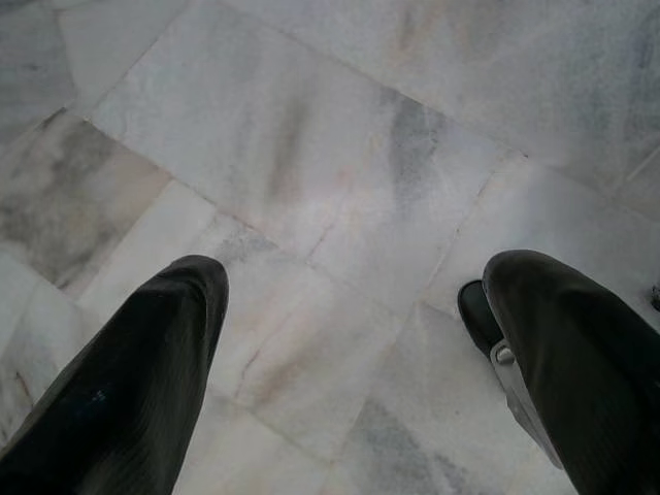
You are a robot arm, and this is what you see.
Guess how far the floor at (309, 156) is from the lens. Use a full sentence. In camera coordinates, the floor at (309, 156) has a depth of 28.3 in.
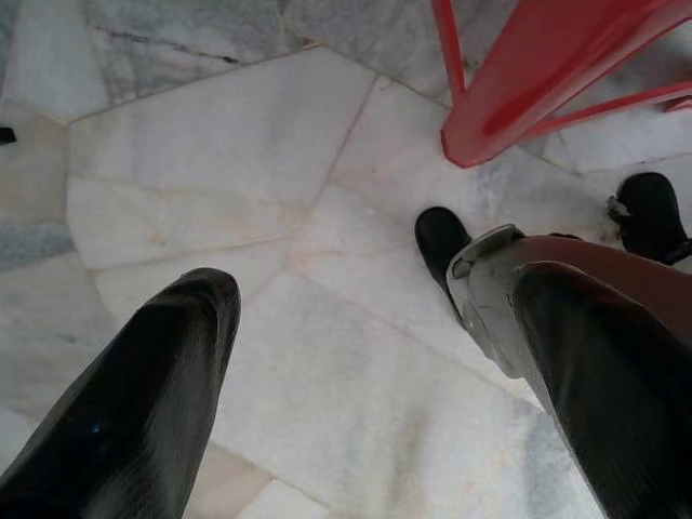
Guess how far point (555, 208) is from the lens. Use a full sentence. In camera coordinates, point (555, 208) has a depth of 24.7 in.
